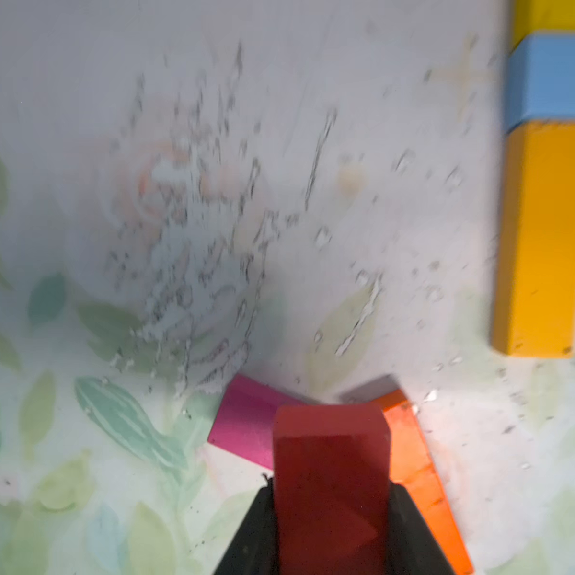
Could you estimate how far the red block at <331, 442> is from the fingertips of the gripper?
3.1 cm.
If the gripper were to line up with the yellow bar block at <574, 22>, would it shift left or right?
Right.
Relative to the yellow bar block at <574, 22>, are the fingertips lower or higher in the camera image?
Lower.
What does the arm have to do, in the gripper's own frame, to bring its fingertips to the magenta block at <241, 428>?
4.2 cm left, 2.9 cm down, 4.9 cm forward.
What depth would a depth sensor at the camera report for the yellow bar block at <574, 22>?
12.2 cm.
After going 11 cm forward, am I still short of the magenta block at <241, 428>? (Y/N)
N.
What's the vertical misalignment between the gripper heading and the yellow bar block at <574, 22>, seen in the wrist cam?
12.2 cm up.
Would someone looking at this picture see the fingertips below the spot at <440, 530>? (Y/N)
N.
